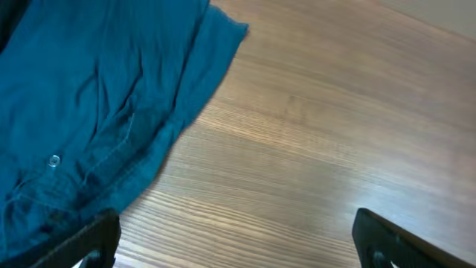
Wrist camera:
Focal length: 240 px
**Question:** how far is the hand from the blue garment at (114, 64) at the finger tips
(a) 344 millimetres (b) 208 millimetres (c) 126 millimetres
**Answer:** (a)

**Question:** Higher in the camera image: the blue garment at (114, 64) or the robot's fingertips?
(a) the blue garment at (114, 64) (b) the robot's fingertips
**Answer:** (a)

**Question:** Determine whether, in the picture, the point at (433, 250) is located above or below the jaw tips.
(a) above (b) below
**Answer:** (b)

